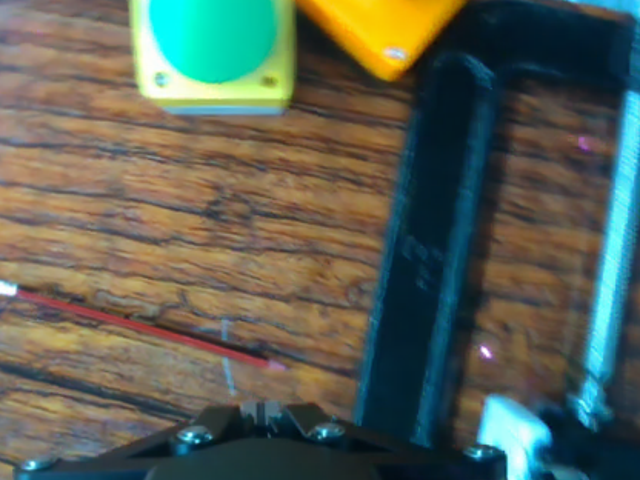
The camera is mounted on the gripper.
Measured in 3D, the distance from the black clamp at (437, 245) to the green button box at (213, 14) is 18.1 centimeters.
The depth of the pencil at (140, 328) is 39.5 centimeters.
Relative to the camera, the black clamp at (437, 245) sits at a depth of 40.0 centimeters.
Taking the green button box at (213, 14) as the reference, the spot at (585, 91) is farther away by 10.7 centimeters.
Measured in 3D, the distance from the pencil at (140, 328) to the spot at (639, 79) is 31.8 centimeters.
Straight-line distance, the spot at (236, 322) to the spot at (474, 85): 19.1 centimeters.
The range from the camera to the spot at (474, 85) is 39.4 centimeters.
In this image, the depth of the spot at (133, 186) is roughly 39.5 centimeters.
